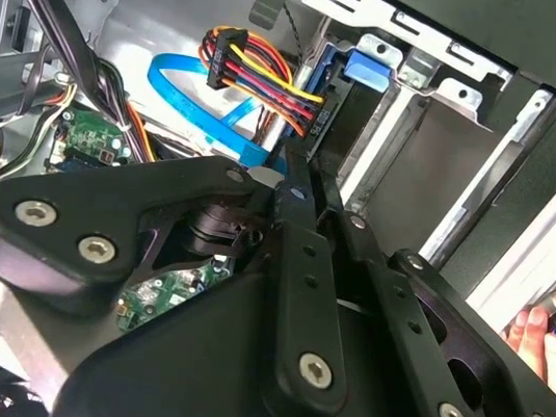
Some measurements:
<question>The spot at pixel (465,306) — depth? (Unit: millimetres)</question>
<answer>Somewhere near 109 millimetres.</answer>
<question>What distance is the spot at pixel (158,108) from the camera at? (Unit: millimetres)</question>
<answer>The camera is 325 millimetres from the spot at pixel (158,108).</answer>
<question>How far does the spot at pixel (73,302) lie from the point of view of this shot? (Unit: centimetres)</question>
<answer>Close to 6.6 centimetres.</answer>
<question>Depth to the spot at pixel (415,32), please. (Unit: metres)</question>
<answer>Roughly 0.137 metres.</answer>
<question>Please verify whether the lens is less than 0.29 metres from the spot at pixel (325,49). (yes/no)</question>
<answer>yes</answer>
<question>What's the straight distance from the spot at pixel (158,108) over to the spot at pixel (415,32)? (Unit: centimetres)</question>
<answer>Somewhere around 23.7 centimetres.</answer>
